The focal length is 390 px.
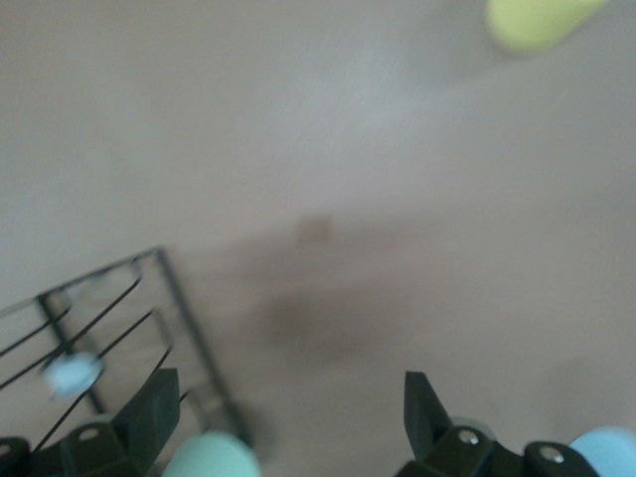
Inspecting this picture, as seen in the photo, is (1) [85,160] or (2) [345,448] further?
(2) [345,448]

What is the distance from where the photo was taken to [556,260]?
34.2 centimetres

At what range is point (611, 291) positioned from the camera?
344mm

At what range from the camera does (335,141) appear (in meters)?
0.334

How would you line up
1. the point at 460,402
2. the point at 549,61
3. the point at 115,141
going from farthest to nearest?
1. the point at 460,402
2. the point at 115,141
3. the point at 549,61

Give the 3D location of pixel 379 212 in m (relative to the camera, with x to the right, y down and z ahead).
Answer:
(0.052, -0.025, 0.343)

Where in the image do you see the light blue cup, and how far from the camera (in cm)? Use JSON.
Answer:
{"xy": [606, 452], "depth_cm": 34.8}

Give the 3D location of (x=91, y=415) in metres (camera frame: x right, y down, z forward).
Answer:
(-0.235, 0.181, 0.392)

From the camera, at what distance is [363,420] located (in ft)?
1.243

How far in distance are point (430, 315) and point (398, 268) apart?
5.4cm

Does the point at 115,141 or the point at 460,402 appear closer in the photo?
the point at 115,141

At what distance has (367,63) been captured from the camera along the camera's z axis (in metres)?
0.322

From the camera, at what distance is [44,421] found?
39.5cm

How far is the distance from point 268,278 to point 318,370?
0.335 feet

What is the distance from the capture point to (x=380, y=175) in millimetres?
337

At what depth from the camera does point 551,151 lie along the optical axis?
32.6 centimetres

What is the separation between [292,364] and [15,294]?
0.279 metres

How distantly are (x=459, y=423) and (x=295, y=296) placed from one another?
0.204 metres
